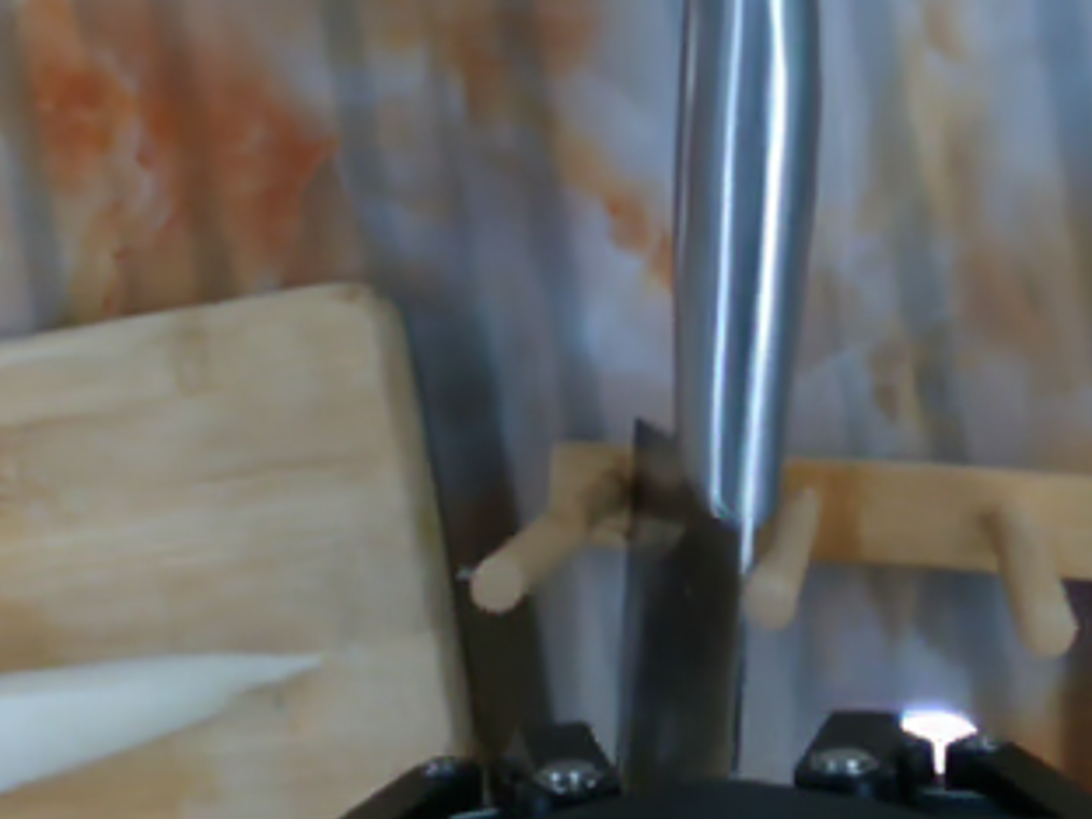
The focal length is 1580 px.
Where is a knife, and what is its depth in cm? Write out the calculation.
Position in the image: (701, 470)
Edges: (677, 309), (799, 321)
Size in pixels = √((799 - 677)² + (321 - 309)²) = 123 px
Real size ≈ 2.1 cm
Depth = focal length × real size / size in pixels = 1580 × 2.1 / 123 = 27.0 cm
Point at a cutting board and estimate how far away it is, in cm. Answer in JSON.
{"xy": [127, 488], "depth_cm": 35.4}
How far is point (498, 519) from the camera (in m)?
0.363
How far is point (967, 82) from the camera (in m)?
0.347
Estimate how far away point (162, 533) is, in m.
0.353
